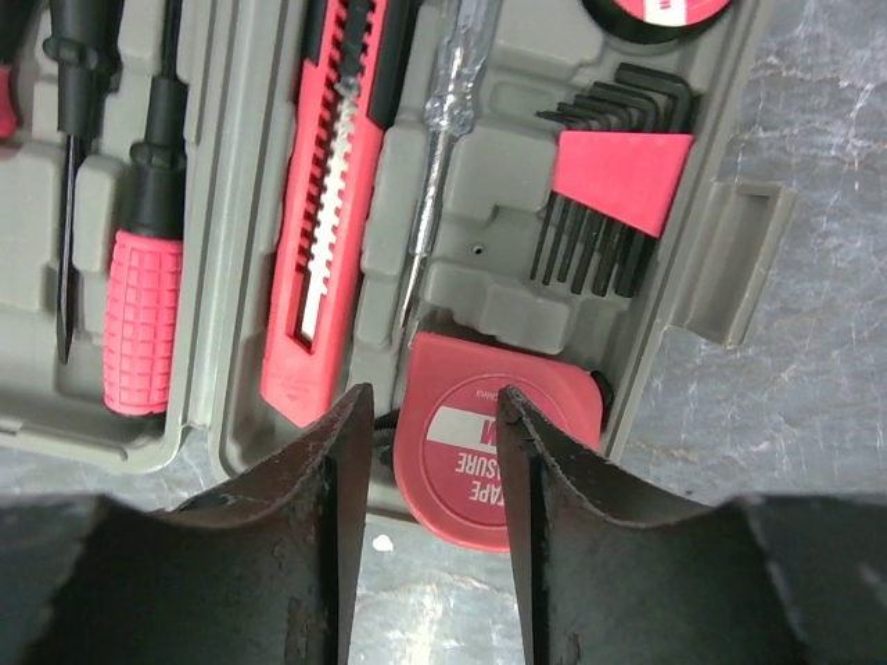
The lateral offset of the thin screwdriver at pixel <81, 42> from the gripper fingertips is 0.091 metres left.
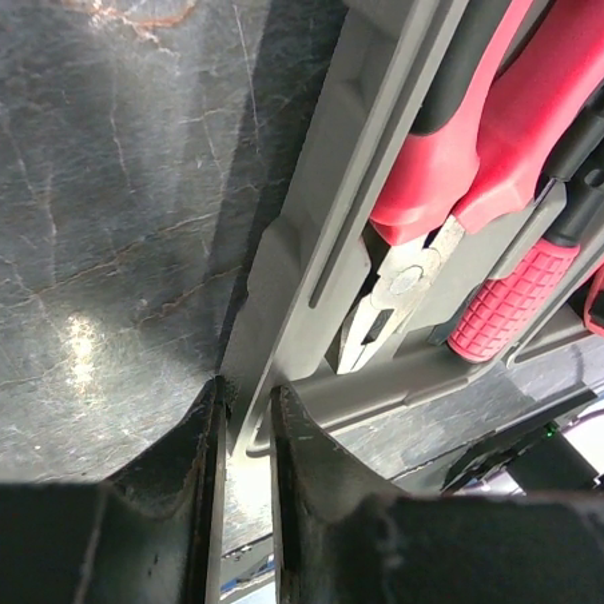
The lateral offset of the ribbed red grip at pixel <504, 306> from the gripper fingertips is 0.085 metres right.
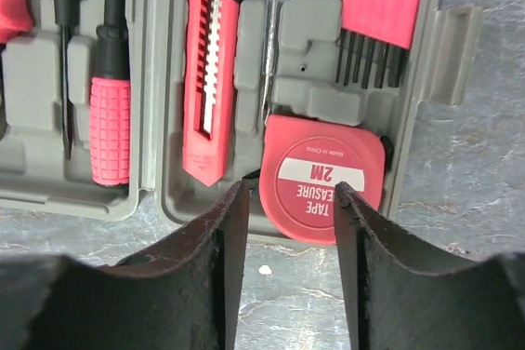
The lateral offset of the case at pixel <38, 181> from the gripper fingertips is 0.137 metres left.
